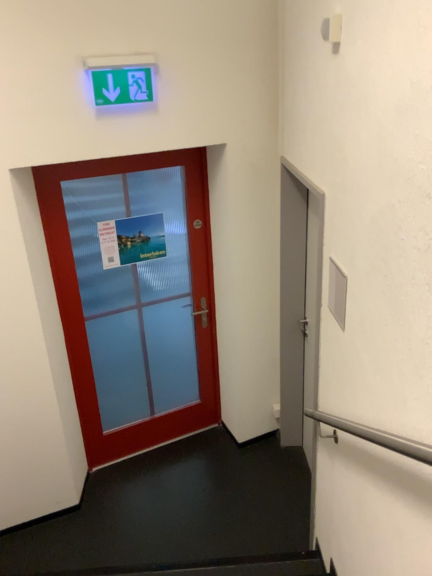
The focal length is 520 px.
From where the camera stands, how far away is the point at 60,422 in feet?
9.81

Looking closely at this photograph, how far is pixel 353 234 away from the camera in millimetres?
1747

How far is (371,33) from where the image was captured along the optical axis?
4.76 feet

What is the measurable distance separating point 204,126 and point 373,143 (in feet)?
4.80

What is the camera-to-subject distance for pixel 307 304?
124 inches

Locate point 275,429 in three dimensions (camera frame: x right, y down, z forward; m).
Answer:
(0.43, 1.02, 3.73)

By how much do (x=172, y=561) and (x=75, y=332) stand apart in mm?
1415

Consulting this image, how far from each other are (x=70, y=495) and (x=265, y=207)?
2.13 metres

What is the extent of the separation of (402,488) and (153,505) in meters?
2.15

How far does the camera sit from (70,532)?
3054mm

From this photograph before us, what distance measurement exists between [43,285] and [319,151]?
1.61 m

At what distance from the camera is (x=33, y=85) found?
2347 millimetres

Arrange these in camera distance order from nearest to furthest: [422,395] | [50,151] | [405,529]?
[422,395] → [405,529] → [50,151]

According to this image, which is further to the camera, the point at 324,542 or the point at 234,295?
the point at 234,295

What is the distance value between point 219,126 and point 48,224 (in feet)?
3.54

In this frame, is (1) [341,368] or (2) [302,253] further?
(2) [302,253]

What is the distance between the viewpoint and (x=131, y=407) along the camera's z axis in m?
3.60

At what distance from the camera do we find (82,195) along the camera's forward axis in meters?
2.94

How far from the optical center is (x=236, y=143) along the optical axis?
292 centimetres

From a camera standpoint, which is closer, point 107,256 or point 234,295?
point 107,256

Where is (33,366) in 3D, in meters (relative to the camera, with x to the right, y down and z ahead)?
(-0.99, 0.42, 2.79)

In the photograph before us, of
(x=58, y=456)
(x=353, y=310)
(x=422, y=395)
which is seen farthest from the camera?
(x=58, y=456)

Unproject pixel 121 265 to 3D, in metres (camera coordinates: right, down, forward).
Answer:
(-0.59, -0.14, 3.22)
